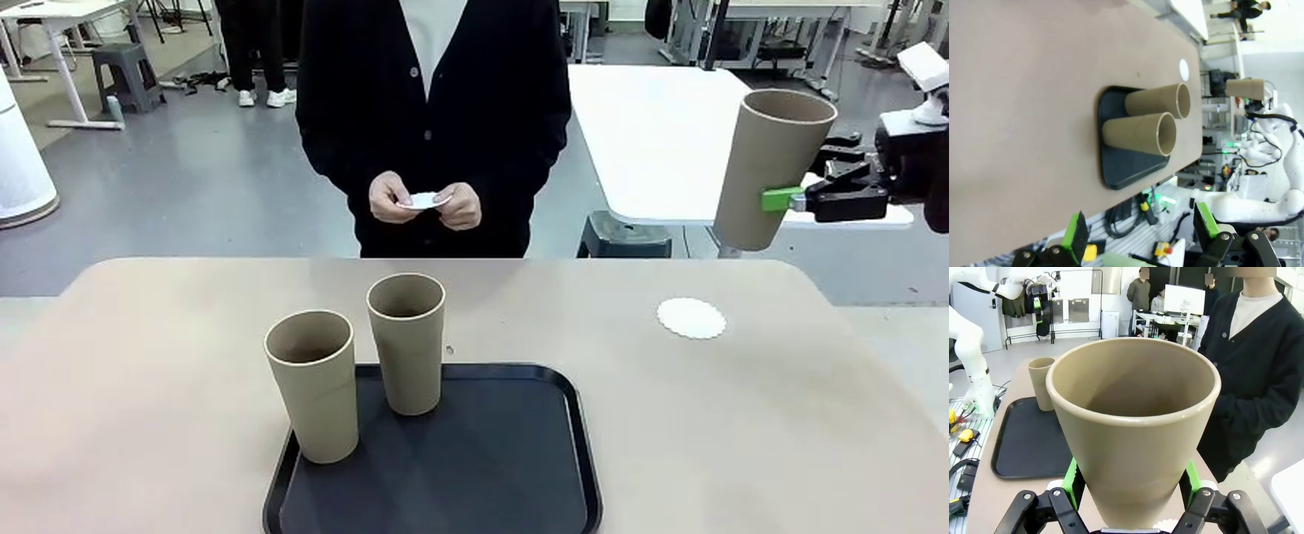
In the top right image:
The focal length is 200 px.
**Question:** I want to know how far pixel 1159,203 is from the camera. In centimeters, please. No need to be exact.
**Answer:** Close to 96cm.

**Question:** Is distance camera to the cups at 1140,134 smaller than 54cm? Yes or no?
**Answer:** yes

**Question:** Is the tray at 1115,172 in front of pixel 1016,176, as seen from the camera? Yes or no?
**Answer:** no

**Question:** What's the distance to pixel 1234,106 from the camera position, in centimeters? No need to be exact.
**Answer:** It's 202cm away.

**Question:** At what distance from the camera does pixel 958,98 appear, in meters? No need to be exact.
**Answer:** Roughly 0.23m.

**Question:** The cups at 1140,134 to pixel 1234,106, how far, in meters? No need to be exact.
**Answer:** Best guess: 2.02m.

